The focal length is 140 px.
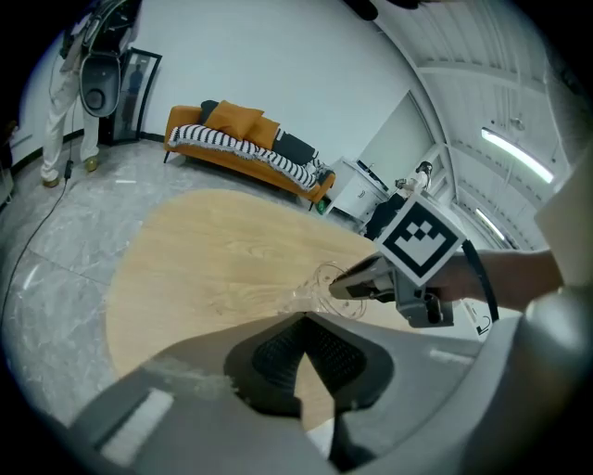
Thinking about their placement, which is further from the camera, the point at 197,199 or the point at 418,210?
the point at 197,199

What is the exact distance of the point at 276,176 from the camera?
1.204 meters

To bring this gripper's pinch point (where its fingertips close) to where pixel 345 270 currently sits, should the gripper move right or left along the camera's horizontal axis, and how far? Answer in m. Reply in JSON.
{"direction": "right", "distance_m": 0.110}

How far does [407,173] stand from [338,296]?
3265mm

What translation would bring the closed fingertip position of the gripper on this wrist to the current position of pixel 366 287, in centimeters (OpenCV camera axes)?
(7.7, 0.8, 5.6)

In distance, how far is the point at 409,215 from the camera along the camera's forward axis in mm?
106

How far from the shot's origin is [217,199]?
0.282m

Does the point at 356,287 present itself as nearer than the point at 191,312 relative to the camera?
No

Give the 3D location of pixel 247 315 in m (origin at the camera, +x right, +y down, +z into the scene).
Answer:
(-0.069, 0.099, 0.163)

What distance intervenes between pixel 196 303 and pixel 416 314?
0.257 metres

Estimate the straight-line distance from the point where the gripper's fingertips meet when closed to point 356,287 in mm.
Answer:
94

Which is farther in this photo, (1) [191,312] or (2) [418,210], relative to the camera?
(1) [191,312]

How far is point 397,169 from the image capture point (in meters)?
2.158

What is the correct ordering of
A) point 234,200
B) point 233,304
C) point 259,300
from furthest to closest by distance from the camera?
point 234,200 > point 259,300 > point 233,304

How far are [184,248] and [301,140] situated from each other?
1801 mm

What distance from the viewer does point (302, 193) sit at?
1385 mm

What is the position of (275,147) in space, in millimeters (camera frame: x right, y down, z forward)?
(-283, -1042, 1404)

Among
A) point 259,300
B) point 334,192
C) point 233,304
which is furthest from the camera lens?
point 334,192

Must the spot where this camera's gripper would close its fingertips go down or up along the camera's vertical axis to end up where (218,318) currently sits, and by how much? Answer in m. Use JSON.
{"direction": "down", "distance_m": 0.041}

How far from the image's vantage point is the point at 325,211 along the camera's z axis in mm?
1833

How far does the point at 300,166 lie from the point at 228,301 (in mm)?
1598

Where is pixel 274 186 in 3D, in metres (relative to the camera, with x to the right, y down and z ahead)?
(-0.311, -0.637, 1.605)

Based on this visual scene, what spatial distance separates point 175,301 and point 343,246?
0.440m

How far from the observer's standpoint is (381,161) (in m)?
2.005

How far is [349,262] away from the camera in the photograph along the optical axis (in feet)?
1.321

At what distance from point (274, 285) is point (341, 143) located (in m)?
2.036

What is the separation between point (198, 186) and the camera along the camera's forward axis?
0.916 m
